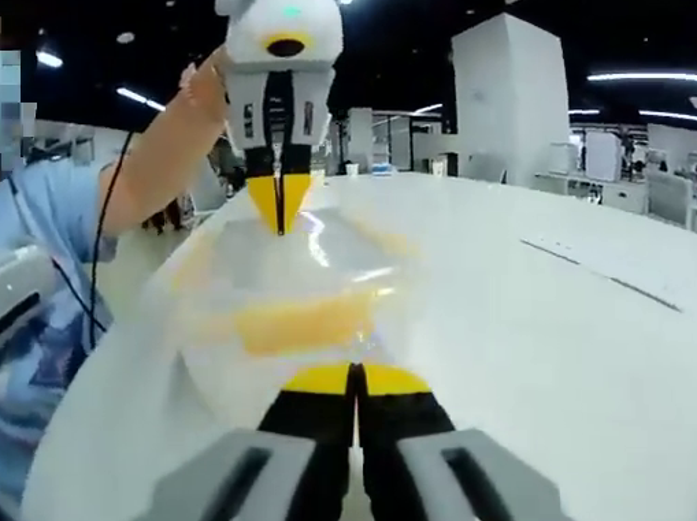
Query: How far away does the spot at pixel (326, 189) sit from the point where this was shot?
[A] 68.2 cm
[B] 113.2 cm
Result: [B]
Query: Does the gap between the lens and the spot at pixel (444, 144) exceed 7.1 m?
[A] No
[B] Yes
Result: [A]
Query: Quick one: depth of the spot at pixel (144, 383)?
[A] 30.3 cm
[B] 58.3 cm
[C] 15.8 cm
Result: [C]
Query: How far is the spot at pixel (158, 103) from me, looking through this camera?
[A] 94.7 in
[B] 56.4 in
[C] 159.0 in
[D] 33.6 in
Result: [C]
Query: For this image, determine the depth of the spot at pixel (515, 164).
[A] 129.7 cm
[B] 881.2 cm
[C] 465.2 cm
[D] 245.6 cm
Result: [D]
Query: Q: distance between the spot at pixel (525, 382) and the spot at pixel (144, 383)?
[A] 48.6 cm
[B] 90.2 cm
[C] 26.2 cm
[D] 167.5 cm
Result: [C]
